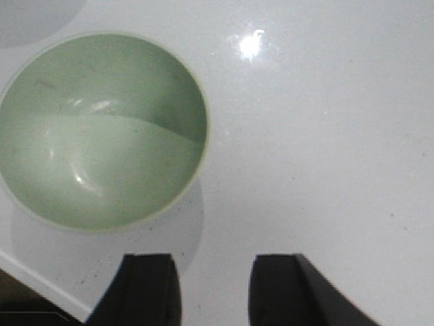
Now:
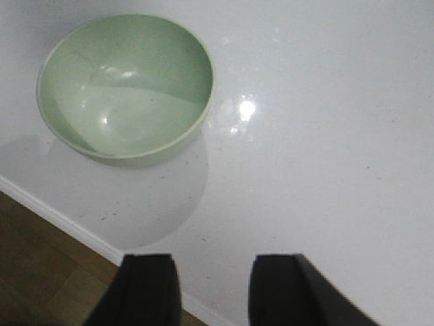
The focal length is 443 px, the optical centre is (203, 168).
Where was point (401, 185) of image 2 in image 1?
[429, 234]
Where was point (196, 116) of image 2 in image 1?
[188, 156]
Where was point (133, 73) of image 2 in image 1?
[111, 100]
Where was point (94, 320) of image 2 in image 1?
on the gripper
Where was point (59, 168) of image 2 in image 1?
[29, 219]
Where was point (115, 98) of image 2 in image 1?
[92, 130]
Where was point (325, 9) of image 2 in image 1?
[343, 3]
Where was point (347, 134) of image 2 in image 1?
[367, 169]
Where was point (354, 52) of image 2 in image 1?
[377, 61]
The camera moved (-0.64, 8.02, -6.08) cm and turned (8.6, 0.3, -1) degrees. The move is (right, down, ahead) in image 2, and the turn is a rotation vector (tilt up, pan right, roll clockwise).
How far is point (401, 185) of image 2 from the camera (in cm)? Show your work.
Same point in image 1: (429, 234)
Lens distortion: small
Without the rotation = (429, 234) rotated by (-8.6, -0.3, 1) degrees = (432, 308)
Parallax in y = 308 − 185 = 123 px
Pixels from centre = 308 − 168 = 140 px
Depth = (focal length × move down − pixels from centre × move ahead) / parallax = (443 × 8.02 − 140 × (-6.08)) / 123 = (3552.86 − (-851.2)) / 123 = 4404.06 / 123 = 35.8 cm
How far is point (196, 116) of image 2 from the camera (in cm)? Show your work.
Same point in image 1: (188, 156)
Lens distortion: small
Without the rotation = (188, 156) rotated by (-8.6, -0.3, 1) degrees = (185, 222)
Parallax in y = 222 − 116 = 106 px
Pixels from centre = 222 − 168 = 54 px
Depth = (focal length × move down − pixels from centre × move ahead) / parallax = (443 × 8.02 − 54 × (-6.08)) / 106 = (3552.86 − (-328.32)) / 106 = 3881.18 / 106 = 36.6 cm
